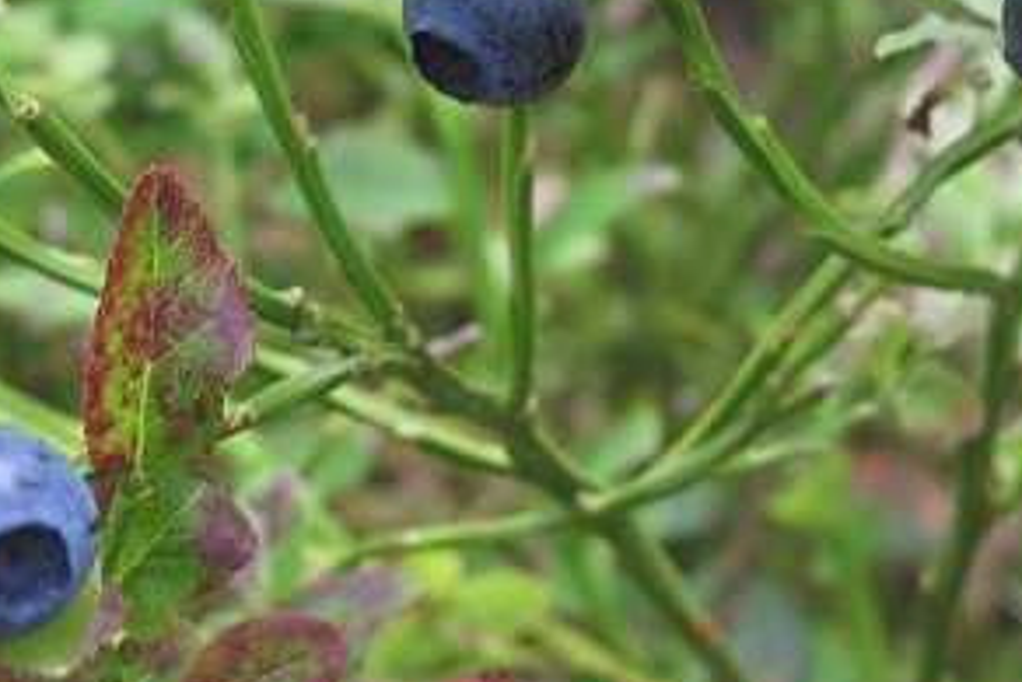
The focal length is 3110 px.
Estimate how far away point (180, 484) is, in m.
0.14
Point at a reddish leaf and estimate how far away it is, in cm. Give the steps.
Location: (162, 334)
Endpoints: (148, 470), (176, 176)
Apparent size = √((176 − 148)² + (470 − 176)²) = 295 px
Actual size ≈ 1.3 cm
Distance from the camera = focal length × actual size ÷ apparent size = 3110 × 1.3 ÷ 295 = 13.7 cm
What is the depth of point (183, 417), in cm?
13.9
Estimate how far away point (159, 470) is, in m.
0.14
